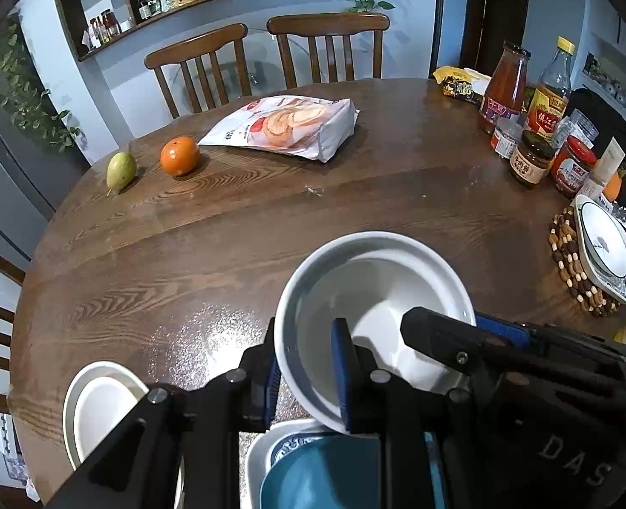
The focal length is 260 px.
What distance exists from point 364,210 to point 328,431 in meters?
0.22

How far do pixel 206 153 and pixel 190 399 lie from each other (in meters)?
0.39

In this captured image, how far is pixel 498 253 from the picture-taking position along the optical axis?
0.769 ft

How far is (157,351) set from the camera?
209 millimetres

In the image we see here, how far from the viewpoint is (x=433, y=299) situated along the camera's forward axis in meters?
0.12

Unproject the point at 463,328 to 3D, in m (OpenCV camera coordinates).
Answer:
(0.056, 0.027, 0.083)

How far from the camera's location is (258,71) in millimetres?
1057

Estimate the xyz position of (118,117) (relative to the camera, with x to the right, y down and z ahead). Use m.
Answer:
(-1.024, -0.730, 0.952)

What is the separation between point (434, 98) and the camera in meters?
0.43

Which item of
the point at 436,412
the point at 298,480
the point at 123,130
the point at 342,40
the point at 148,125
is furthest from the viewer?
the point at 148,125

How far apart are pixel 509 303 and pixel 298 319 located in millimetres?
226

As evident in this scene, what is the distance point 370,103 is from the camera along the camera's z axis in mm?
416

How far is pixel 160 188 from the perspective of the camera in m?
0.34

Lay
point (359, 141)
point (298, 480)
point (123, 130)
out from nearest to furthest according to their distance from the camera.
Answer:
point (298, 480) < point (359, 141) < point (123, 130)

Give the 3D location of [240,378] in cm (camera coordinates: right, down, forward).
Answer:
(-2.4, 4.0, 7.6)

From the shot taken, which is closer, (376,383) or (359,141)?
(376,383)

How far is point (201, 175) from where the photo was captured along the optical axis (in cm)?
33.9

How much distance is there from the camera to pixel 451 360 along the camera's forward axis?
0.08 metres

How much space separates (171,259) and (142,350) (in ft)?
0.35

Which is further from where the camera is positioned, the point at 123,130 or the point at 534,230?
the point at 123,130

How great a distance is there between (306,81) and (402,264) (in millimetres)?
1384

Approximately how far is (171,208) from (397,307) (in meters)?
0.31

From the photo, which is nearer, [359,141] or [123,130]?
[359,141]
